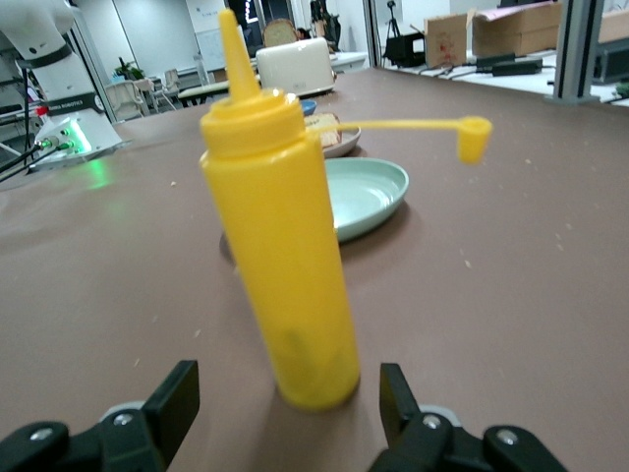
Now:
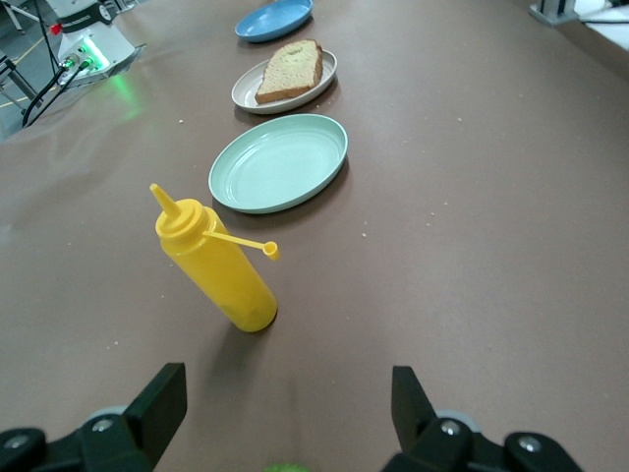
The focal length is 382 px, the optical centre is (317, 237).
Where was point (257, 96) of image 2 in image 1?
hidden
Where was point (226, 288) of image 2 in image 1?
[318, 279]
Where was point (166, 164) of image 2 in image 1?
[153, 218]
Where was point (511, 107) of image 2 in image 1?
[582, 151]
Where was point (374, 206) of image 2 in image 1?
[466, 235]
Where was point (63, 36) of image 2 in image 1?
[47, 120]
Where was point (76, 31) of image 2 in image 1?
[63, 114]
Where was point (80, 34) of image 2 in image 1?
[66, 117]
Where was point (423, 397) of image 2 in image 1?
on the gripper
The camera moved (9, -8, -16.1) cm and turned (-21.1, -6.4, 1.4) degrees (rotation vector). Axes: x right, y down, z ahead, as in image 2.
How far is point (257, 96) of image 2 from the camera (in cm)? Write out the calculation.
Same point in image 1: hidden, so can't triangulate
Estimated depth ≈ 67.4 cm
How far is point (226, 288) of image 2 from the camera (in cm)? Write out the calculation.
Same point in image 1: (318, 279)
Lens distortion: small
Without the rotation = (318, 279) rotated by (21.1, 6.4, -1.4) degrees = (361, 135)
Shift in y = 135 - 288 = -153 px
Pixels from centre = 135 - 237 = -102 px
Depth = (focal length * move down - pixels from centre * move ahead) / shift = (382 * (-8) - (-102) * (-16.1)) / (-153) = (-3056 - 1642.2) / (-153) = -4698.2 / (-153) = 30.7 cm
